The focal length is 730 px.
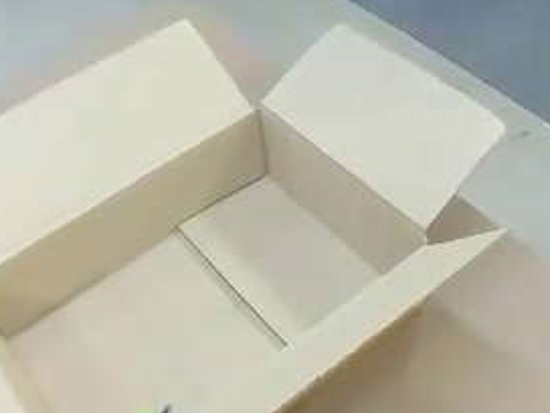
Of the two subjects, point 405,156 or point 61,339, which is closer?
point 405,156

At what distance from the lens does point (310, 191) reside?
753 millimetres

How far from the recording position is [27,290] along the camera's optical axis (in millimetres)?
690

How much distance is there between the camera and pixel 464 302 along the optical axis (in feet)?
2.218

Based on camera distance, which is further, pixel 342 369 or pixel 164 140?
pixel 164 140

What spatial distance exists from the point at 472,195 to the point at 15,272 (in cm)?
150.2

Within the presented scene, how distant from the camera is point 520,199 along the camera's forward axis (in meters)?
1.915

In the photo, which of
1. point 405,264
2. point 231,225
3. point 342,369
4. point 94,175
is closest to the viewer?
point 405,264

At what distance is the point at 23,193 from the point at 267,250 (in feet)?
0.838

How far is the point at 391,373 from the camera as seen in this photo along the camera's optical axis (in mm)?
636

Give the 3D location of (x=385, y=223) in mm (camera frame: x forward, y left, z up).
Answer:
(656, -101, -16)

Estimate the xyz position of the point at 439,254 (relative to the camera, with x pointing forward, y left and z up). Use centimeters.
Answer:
(57.6, -13.3, -3.9)

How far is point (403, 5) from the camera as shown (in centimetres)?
264.9

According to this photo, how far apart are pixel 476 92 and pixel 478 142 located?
1743 millimetres

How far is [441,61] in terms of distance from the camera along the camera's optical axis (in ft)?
7.819

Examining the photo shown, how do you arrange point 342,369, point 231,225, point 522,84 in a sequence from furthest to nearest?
point 522,84 > point 231,225 > point 342,369

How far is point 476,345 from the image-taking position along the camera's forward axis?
2.108 ft

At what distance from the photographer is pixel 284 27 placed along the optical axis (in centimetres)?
258.4

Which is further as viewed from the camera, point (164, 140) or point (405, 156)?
point (164, 140)

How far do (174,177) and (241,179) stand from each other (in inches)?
3.62

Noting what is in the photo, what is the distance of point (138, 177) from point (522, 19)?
2205 mm

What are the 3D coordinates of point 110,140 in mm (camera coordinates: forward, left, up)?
(710, 165, 66)

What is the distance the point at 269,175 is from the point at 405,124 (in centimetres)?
21.2
